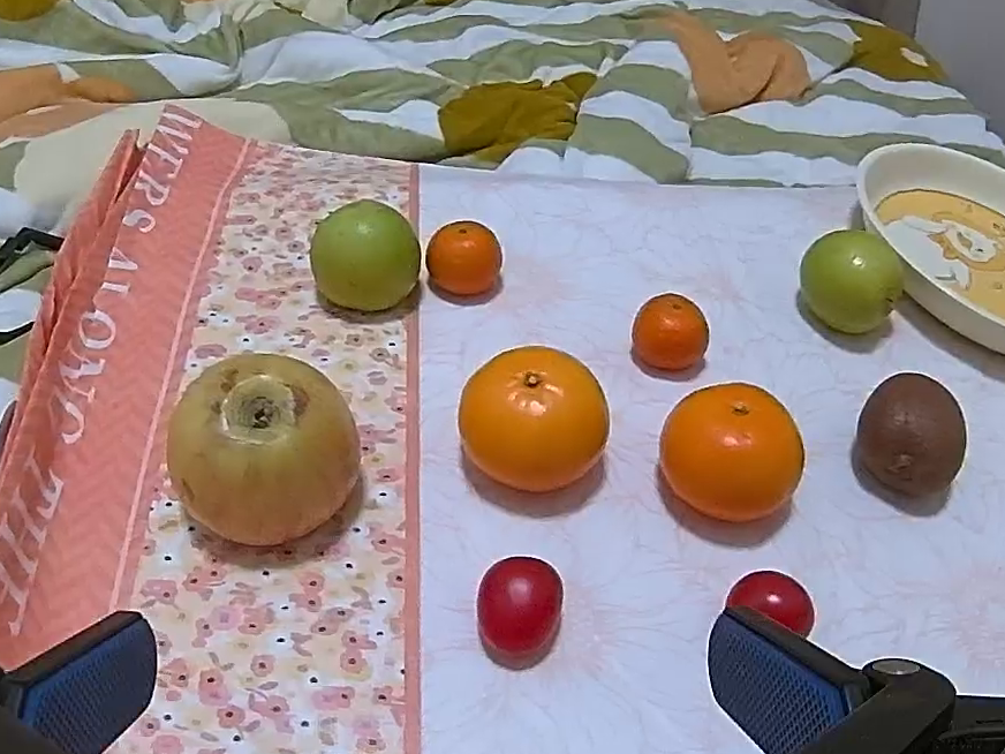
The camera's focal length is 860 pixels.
(1) If you use the tomatoes as a reference, is the pear on the left or the right in the photo?
Solution: Left.
(2) Is the gripper opening of 100 mm wide enough to fit around the pear?
Solution: Yep.
(3) For reaching the pear, does the tomatoes go up or down in the picture?
Solution: Up.
